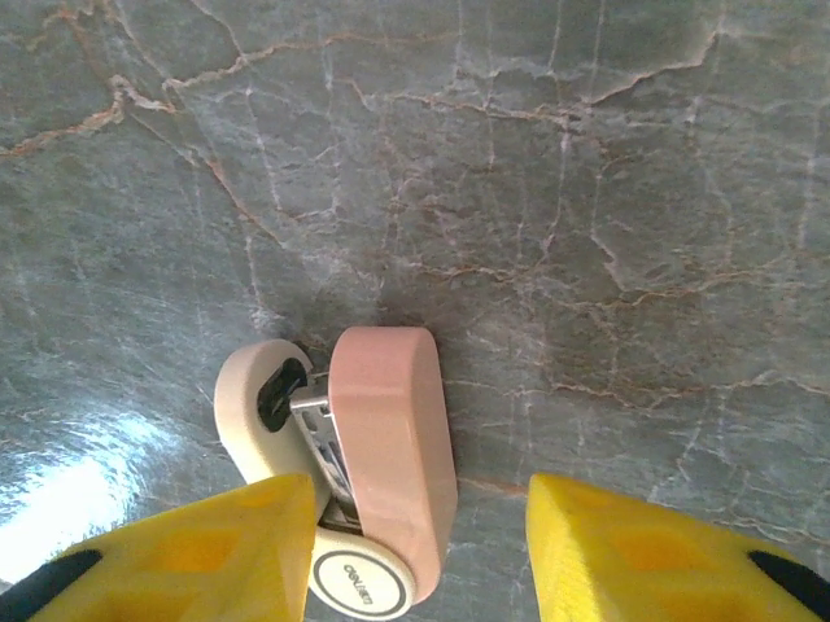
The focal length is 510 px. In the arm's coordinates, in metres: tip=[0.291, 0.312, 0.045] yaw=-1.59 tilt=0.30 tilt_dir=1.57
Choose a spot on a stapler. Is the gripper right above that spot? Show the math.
Stapler: at (389, 454)
Where the gripper would land: (426, 486)
Offset right in the image ~ -0.007 m
Offset up in the image ~ 0.008 m
Image right, in the arm's axes = (cos(yaw), sin(yaw)) = (cos(-1.59), sin(-1.59)) = (-0.019, -1.000)
Image up, in the arm's axes = (-sin(yaw), cos(yaw)) = (1.000, -0.019)
Move = offset right * image right + offset up * image up = -0.007 * (-0.019, -1.000) + 0.008 * (1.000, -0.019) = (0.008, 0.007) m
New position = tip + move = (0.291, 0.312) + (0.008, 0.007) = (0.299, 0.319) m
Length of the move = sqrt(0.008**2 + 0.007**2) = 0.011 m
Lined up (within 0.02 m)? 0.011 < 0.02, so yes
